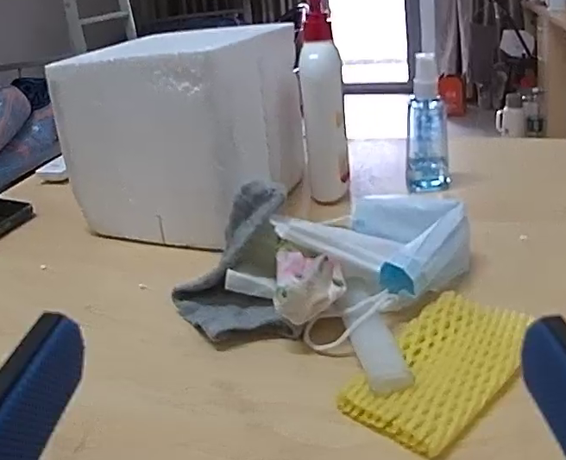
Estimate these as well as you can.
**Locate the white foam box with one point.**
175,138

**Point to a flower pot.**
Not in this picture

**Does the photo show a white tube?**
Yes

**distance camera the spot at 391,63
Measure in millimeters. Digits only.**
3761

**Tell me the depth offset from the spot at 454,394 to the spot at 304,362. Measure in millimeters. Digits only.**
56

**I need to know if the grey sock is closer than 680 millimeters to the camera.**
Yes

